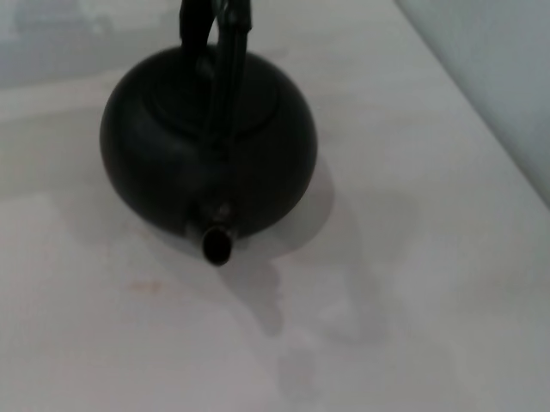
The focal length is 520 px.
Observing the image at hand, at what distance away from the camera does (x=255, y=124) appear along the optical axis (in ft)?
0.892

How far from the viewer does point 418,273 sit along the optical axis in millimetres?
335

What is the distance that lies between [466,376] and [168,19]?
1.190 ft

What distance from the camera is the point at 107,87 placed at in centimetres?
39.7

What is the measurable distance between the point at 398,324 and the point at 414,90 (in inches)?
8.39

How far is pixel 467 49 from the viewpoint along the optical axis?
1.474 feet

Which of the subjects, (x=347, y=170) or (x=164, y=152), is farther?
(x=347, y=170)

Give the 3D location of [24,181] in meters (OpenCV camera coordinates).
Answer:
(-0.166, -0.017, 0.340)

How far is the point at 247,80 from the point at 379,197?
13.5cm

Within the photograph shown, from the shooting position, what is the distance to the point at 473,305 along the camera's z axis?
32.6cm

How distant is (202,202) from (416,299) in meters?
0.150

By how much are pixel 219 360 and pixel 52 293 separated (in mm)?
103

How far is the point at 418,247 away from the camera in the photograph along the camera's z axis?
34.6 cm

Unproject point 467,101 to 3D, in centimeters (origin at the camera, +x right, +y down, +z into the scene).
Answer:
(15.6, -8.8, 43.8)

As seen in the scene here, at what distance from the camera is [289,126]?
28.6 cm

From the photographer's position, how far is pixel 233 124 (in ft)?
0.829

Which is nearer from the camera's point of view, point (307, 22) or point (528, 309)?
point (528, 309)

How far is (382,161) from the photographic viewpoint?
0.387m

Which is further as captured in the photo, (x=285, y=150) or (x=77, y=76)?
(x=77, y=76)

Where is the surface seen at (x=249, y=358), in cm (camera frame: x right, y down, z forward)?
(-1.7, 8.4, 29.0)

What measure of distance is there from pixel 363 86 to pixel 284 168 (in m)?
0.182
